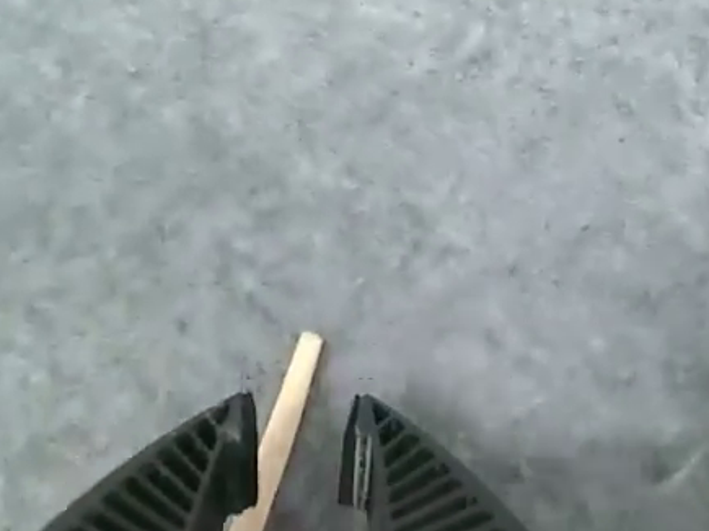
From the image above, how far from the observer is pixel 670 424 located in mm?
144

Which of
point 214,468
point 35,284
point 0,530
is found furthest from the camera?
point 35,284

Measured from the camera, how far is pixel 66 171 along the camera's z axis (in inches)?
6.30

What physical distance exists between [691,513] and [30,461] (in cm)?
12.3

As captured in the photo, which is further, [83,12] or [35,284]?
[83,12]

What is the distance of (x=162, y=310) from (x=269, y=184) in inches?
1.42

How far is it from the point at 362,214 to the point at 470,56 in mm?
49

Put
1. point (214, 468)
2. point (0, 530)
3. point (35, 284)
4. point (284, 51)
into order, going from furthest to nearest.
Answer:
point (284, 51)
point (35, 284)
point (0, 530)
point (214, 468)

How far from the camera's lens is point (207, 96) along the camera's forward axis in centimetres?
17.0

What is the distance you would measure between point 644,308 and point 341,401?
2.56 inches

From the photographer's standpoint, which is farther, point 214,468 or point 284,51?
point 284,51

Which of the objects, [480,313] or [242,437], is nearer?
[242,437]

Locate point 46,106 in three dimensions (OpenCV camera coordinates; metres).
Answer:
(-0.070, -0.036, 0.167)

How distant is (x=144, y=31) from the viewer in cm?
17.6

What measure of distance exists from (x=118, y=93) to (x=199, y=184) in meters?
0.03

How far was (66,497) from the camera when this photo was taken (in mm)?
131

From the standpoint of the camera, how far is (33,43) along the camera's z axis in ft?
0.57

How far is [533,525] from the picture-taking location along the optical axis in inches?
5.31

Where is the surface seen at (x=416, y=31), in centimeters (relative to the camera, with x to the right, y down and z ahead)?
(1.5, -5.6, 17.9)

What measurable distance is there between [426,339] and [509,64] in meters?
0.07

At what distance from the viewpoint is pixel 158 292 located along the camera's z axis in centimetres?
15.0

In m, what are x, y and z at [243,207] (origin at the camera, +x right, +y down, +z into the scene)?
(-0.024, -0.013, 0.159)

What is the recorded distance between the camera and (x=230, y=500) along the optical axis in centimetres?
11.3
